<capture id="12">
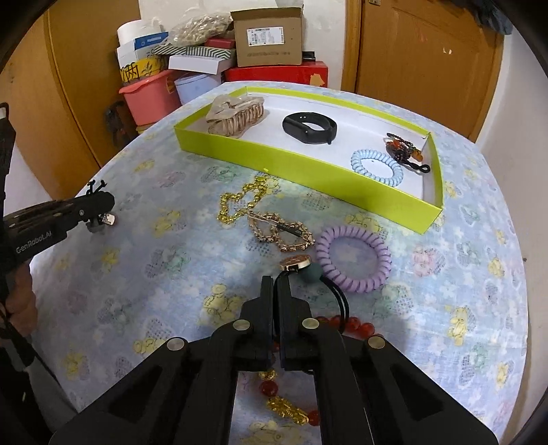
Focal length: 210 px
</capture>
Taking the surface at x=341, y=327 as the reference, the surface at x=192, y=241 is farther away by 1.7 in.
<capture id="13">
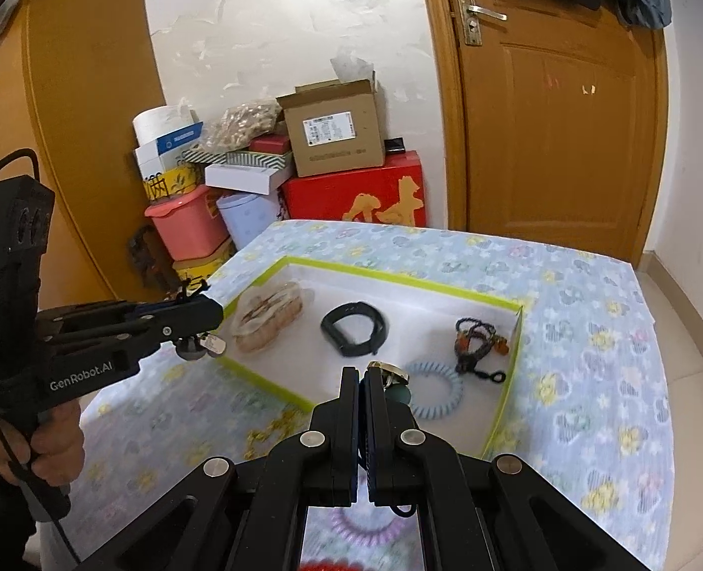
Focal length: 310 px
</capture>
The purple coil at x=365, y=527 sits 6.0 in from the camera.
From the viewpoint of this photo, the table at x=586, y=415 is 6.8 in away.
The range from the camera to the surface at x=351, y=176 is 31.5 in.
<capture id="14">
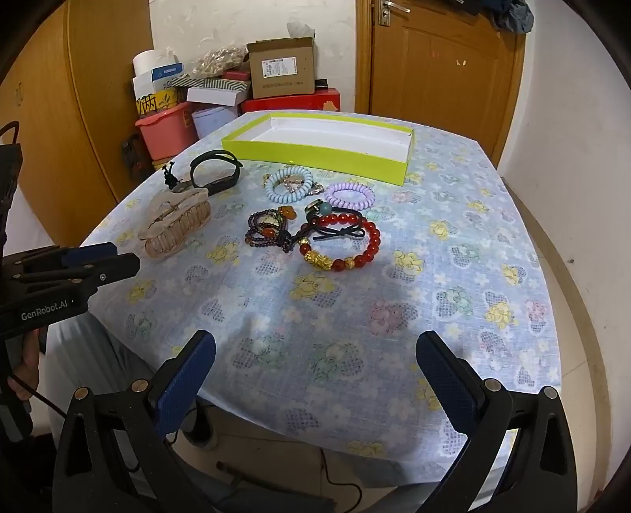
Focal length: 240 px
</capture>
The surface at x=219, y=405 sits 4.9 in from the camera.
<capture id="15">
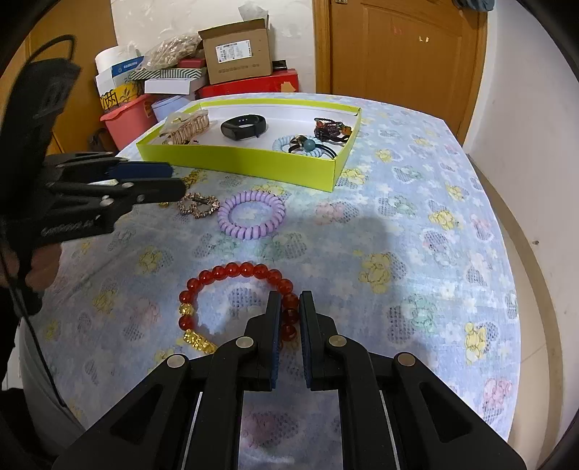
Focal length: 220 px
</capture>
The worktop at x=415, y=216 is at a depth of 6.5 in.
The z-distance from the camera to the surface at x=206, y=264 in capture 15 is 5.9 in.
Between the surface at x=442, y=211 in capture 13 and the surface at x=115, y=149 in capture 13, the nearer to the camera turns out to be the surface at x=115, y=149 in capture 13.
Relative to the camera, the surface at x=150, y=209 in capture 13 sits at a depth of 31.1 in.
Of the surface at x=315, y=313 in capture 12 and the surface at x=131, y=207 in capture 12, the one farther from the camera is the surface at x=131, y=207 in capture 12.
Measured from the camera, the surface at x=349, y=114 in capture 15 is 9.8 in away.
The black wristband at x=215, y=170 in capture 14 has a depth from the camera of 12.5 in.
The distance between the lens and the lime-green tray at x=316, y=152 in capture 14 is 11.2 in.
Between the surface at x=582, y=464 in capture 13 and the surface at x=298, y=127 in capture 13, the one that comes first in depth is the surface at x=582, y=464 in capture 13.
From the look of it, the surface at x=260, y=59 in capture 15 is 24.1 in from the camera.
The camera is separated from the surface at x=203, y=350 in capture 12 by 2.6 in.
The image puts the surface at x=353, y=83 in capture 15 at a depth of 30.5 in.
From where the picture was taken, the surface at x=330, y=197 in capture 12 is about 6.7 in away.
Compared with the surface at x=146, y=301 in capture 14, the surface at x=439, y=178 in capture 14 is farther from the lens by 4.6 in.
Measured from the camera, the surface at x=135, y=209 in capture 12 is 6.9 in away.
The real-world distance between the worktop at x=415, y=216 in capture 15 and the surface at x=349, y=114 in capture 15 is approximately 6.8 in.
